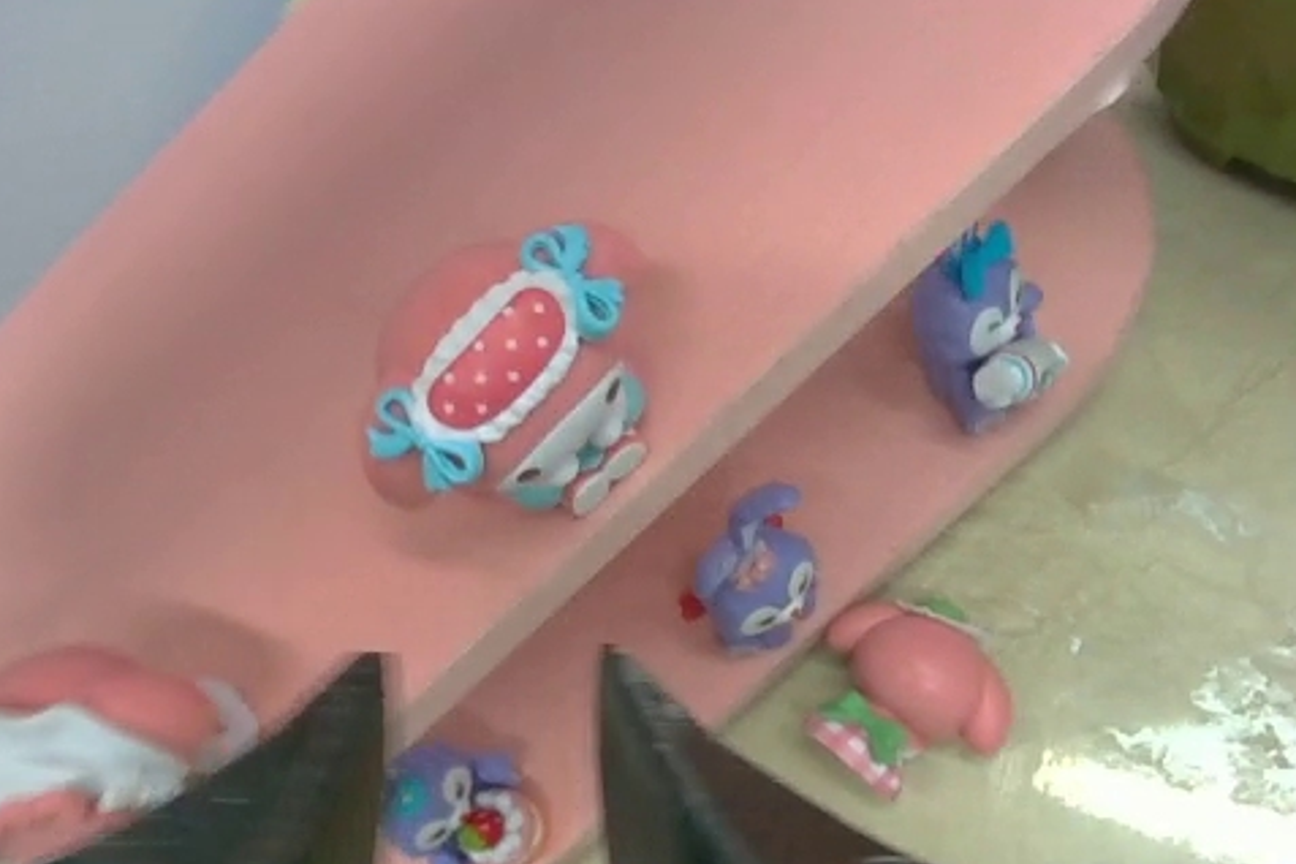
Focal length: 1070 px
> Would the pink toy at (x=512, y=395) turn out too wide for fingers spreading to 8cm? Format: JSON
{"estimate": false}
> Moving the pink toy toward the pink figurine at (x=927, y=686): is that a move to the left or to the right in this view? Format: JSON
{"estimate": "right"}
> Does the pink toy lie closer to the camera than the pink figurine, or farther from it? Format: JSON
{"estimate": "closer"}
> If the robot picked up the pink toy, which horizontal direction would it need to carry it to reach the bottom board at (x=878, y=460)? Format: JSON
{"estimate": "right"}
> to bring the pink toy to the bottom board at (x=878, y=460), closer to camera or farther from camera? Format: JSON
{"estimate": "farther"}
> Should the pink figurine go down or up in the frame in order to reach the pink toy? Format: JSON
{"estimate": "up"}
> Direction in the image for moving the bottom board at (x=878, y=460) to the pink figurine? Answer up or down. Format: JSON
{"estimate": "down"}
